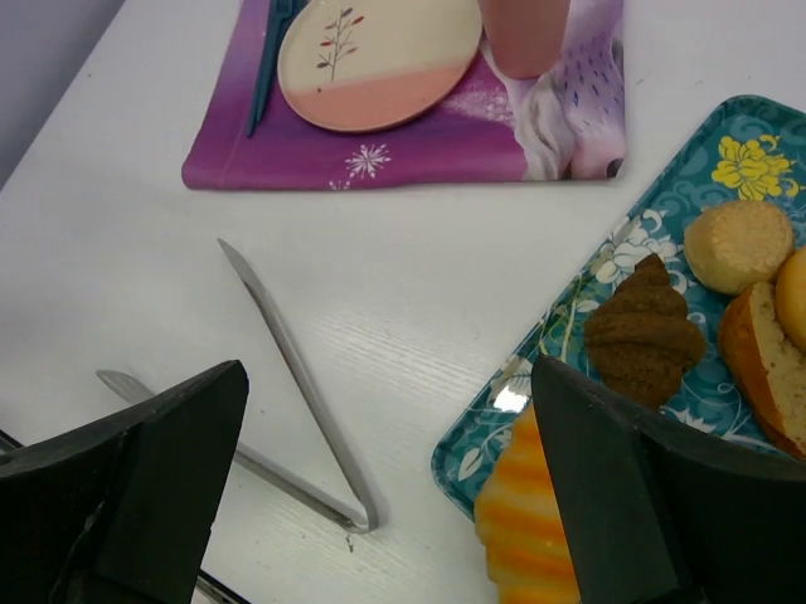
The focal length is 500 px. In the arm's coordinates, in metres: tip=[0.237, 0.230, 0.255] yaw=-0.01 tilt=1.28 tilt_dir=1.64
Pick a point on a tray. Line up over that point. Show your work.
Tray: pixel (605, 271)
Going straight down, the gripper lands at: (484, 452)
Error right in the picture: about 0.099 m
Error up in the picture: about 0.125 m
Picture right, in the arm's axes = (cos(yaw), sin(yaw)) = (cos(-0.01), sin(-0.01)) = (1.000, -0.010)
Picture up, in the arm's axes = (-sin(yaw), cos(yaw)) = (0.010, 1.000)
Move = error right * picture right + error up * picture up = 0.099 * (1.000, -0.010) + 0.125 * (0.010, 1.000) = (0.100, 0.124) m
New position = tip + move = (0.237, 0.230) + (0.100, 0.124) = (0.337, 0.354) m
Distance to move = sqrt(0.100^2 + 0.124^2) = 0.159 m
Lined up before the move (within 0.02 m)? 0.159 >= 0.02, so no
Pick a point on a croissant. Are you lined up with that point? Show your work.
Croissant: pixel (529, 529)
Going straight down, the gripper lands at: (484, 452)
Error right in the picture: about 0.028 m
Error up in the picture: about -0.048 m
Picture right, in the arm's axes = (cos(yaw), sin(yaw)) = (cos(-0.01), sin(-0.01)) = (1.000, -0.010)
Picture up, in the arm's axes = (-sin(yaw), cos(yaw)) = (0.010, 1.000)
Move = error right * picture right + error up * picture up = 0.028 * (1.000, -0.010) + (-0.048) * (0.010, 1.000) = (0.028, -0.048) m
New position = tip + move = (0.237, 0.230) + (0.028, -0.048) = (0.265, 0.182) m
Distance to move = sqrt(0.028^2 + (-0.048)^2) = 0.056 m
Lined up (within 0.02 m)? 0.056 >= 0.02, so no
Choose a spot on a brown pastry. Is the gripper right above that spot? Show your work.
Brown pastry: pixel (642, 335)
Going straight down, the gripper lands at: (484, 452)
Error right in the picture: about 0.106 m
Error up in the picture: about 0.058 m
Picture right, in the arm's axes = (cos(yaw), sin(yaw)) = (cos(-0.01), sin(-0.01)) = (1.000, -0.010)
Picture up, in the arm's axes = (-sin(yaw), cos(yaw)) = (0.010, 1.000)
Move = error right * picture right + error up * picture up = 0.106 * (1.000, -0.010) + 0.058 * (0.010, 1.000) = (0.107, 0.057) m
New position = tip + move = (0.237, 0.230) + (0.107, 0.057) = (0.344, 0.287) m
Distance to move = sqrt(0.107^2 + 0.057^2) = 0.121 m
Lined up (within 0.02 m)? 0.121 >= 0.02, so no
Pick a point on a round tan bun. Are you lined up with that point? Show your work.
Round tan bun: pixel (737, 243)
Going straight down, the gripper lands at: (484, 452)
Error right in the picture: about 0.174 m
Error up in the picture: about 0.115 m
Picture right, in the arm's axes = (cos(yaw), sin(yaw)) = (cos(-0.01), sin(-0.01)) = (1.000, -0.010)
Picture up, in the arm's axes = (-sin(yaw), cos(yaw)) = (0.010, 1.000)
Move = error right * picture right + error up * picture up = 0.174 * (1.000, -0.010) + 0.115 * (0.010, 1.000) = (0.175, 0.113) m
New position = tip + move = (0.237, 0.230) + (0.175, 0.113) = (0.412, 0.343) m
Distance to move = sqrt(0.175^2 + 0.113^2) = 0.208 m
Lined up (within 0.02 m)? 0.208 >= 0.02, so no
